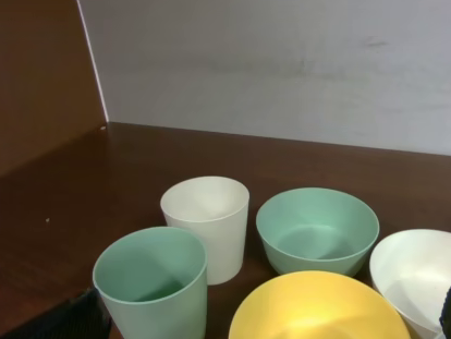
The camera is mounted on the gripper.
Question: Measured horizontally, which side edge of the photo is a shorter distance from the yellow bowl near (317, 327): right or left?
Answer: right

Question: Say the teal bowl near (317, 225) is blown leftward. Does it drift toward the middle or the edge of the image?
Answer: the middle

